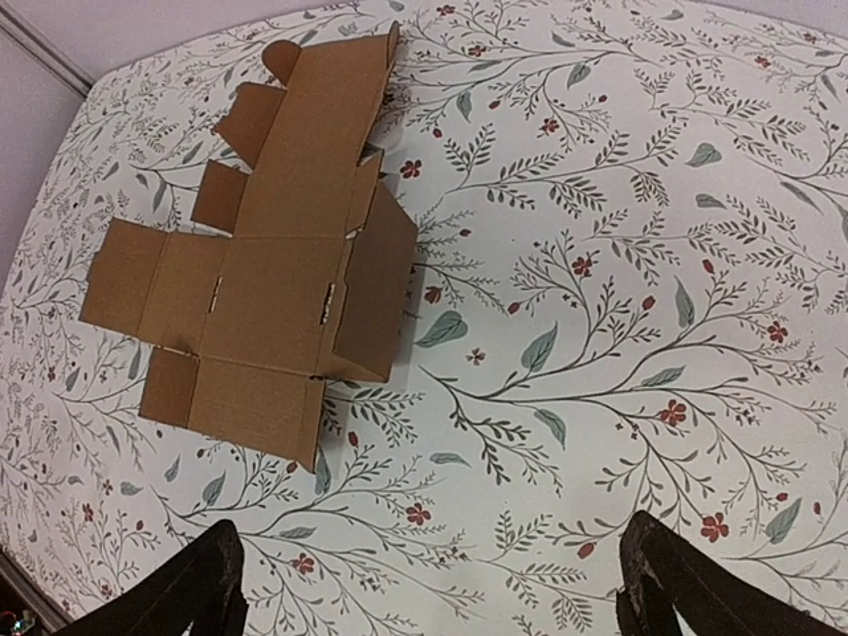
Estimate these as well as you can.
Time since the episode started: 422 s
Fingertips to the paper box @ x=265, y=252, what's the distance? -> Around 287 mm.
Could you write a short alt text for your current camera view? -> An opened-out brown cardboard box rests on a white floral-patterned surface, with two dark gripper tips at the lower edge.
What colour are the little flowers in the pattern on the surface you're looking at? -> The little flowers are red.
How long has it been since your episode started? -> It has been 422 seconds since the episode started.
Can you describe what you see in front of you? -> I see an unfolded cardboard box, with its flaps spread open, lying on a surface covered in a pattern of leaves, branches and small flowers. The dark tips of my gripper show at the bottom left and bottom right of the view.
